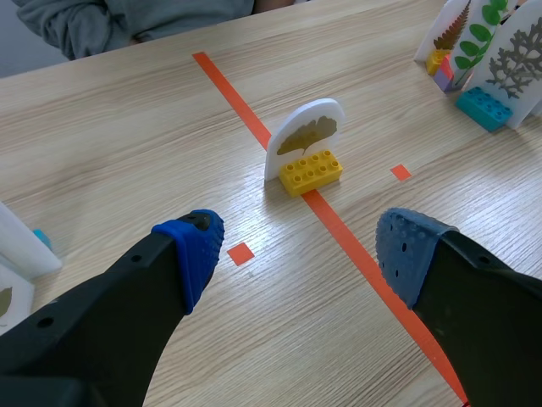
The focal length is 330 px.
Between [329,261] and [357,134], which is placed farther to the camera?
[357,134]

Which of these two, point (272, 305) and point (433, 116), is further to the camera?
point (433, 116)

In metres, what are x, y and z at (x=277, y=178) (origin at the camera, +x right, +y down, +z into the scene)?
(0.004, -0.037, 0.386)

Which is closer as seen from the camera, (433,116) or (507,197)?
(507,197)

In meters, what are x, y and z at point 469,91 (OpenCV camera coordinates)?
(0.277, -0.169, 0.467)

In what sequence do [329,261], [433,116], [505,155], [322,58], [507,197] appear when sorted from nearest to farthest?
[329,261], [507,197], [505,155], [433,116], [322,58]

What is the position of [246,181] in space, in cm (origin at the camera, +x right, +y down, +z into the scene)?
(-3.1, -3.4, 38.1)

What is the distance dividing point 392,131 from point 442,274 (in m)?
0.385

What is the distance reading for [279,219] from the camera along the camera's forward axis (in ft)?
1.170

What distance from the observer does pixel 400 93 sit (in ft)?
1.597

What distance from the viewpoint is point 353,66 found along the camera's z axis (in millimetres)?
516

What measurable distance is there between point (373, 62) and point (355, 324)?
1.363ft

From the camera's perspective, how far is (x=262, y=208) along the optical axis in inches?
14.27

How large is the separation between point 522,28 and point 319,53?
0.866 feet

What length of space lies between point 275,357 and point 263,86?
0.360m

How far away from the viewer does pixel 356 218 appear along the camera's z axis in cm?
36.4

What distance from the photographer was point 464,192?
39.4 cm

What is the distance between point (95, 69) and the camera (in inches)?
18.48

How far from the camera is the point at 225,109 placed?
1.452ft

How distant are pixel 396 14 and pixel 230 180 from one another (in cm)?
49.0

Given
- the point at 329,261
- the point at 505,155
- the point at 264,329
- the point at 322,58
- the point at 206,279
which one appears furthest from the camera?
the point at 322,58

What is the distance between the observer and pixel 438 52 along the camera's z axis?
500 mm

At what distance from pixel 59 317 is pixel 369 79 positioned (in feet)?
1.712
